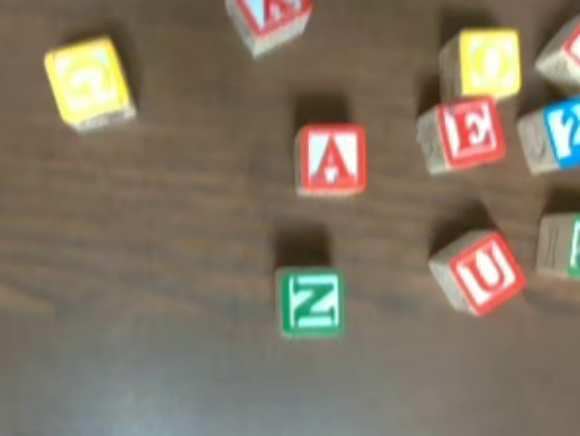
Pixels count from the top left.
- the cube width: 1.3 inches
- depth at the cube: 11.5 inches
